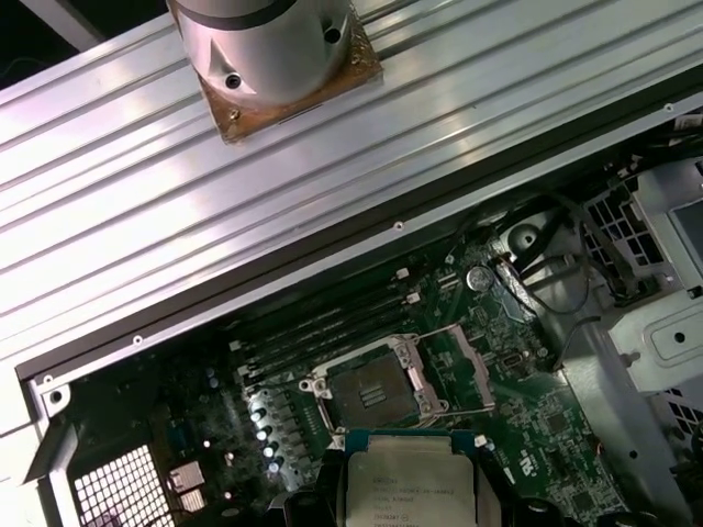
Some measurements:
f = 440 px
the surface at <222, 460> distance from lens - 0.346 m
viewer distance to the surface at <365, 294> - 0.351 m
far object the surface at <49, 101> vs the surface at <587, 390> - The surface at <49, 101>
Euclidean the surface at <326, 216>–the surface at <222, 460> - 0.218 m
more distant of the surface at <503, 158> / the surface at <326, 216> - The surface at <326, 216>
